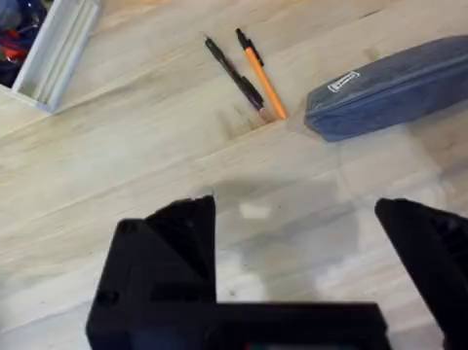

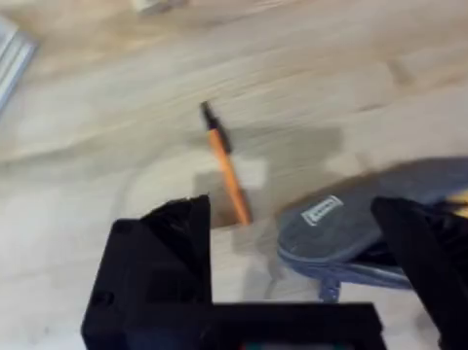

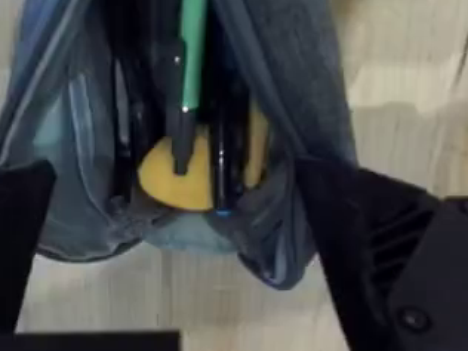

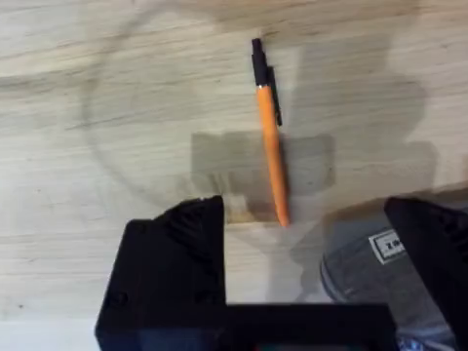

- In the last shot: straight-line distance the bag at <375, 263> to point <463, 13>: 7.1 inches
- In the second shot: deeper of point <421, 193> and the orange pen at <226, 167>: the orange pen at <226, 167>
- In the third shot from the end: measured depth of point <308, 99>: 15.9 inches
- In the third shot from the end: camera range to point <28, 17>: 16.2 inches
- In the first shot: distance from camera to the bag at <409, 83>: 15.9 inches
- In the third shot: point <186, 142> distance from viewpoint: 9.2 inches
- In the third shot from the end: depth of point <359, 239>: 12.2 inches
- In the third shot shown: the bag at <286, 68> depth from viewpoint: 7.5 inches
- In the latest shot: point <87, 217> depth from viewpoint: 12.1 inches
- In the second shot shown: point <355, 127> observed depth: 15.9 inches
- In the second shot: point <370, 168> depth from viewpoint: 15.9 inches
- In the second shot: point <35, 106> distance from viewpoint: 16.1 inches
